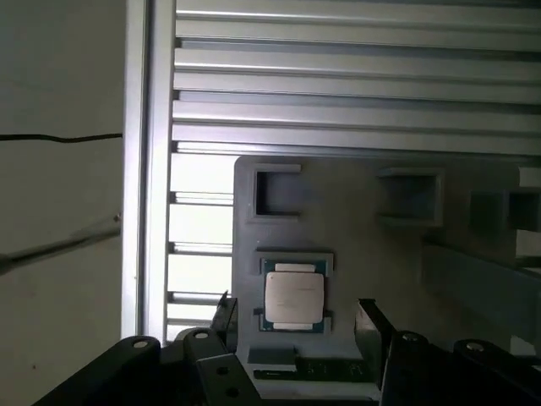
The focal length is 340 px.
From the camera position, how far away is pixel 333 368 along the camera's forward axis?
0.819ft

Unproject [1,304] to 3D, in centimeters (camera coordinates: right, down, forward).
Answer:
(-90.7, 32.8, 111.0)

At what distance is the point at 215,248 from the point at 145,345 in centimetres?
16.2

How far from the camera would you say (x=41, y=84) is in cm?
107.6

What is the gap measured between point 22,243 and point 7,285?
15.3 cm

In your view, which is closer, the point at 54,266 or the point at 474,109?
the point at 474,109

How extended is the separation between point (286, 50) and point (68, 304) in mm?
1181

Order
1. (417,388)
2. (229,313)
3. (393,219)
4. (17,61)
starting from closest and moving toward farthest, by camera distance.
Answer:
1. (417,388)
2. (229,313)
3. (393,219)
4. (17,61)

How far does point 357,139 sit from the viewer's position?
0.843 feet

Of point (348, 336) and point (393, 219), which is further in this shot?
point (348, 336)

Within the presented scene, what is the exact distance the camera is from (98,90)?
3.516 ft

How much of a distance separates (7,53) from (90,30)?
0.939 feet

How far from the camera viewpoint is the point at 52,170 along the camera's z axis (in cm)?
108.7

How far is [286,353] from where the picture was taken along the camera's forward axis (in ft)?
0.83

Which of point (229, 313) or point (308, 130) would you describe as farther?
point (308, 130)

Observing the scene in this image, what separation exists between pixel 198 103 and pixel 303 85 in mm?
82

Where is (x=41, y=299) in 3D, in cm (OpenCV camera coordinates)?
(-76.8, 30.7, 110.5)

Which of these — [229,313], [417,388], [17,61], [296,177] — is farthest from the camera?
[17,61]

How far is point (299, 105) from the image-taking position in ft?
0.84

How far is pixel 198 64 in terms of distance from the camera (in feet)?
0.84

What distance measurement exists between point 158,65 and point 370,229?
20.6 centimetres

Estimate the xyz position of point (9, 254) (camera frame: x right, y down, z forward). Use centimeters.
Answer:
(-87.3, 15.7, 110.2)

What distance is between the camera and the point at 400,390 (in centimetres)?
8.3
